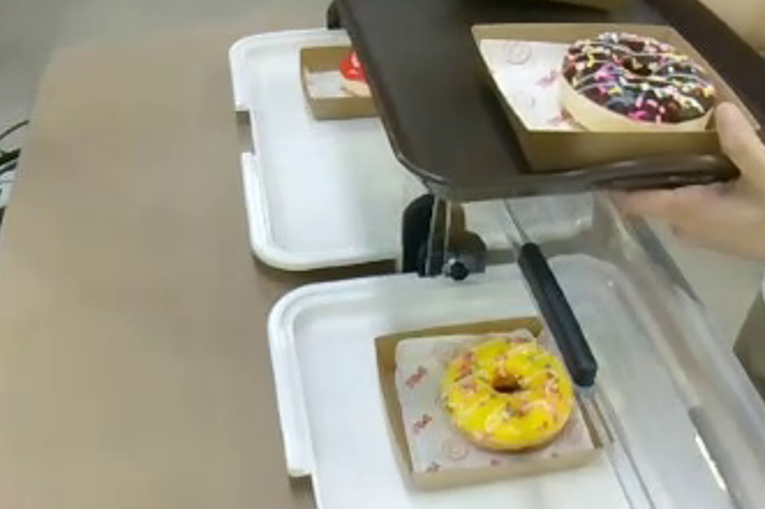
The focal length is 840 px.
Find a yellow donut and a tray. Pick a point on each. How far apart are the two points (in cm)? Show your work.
Yellow donut: pixel (504, 389), depth ~ 59.5 cm
Tray: pixel (412, 12), depth ~ 61.2 cm
Offset in the image plane ~ 29.3 cm
Depth offset = 61.2 - 59.5 = 1.7 cm
Total distance = sqrt(offset in the image plane**2 + depth offset**2) = sqrt(29.3**2 + 1.7**2) = 29.3 cm
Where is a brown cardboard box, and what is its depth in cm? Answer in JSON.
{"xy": [546, 146], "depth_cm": 45.8}
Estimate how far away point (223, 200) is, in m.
0.80
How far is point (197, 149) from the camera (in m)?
0.87
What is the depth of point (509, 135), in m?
0.49
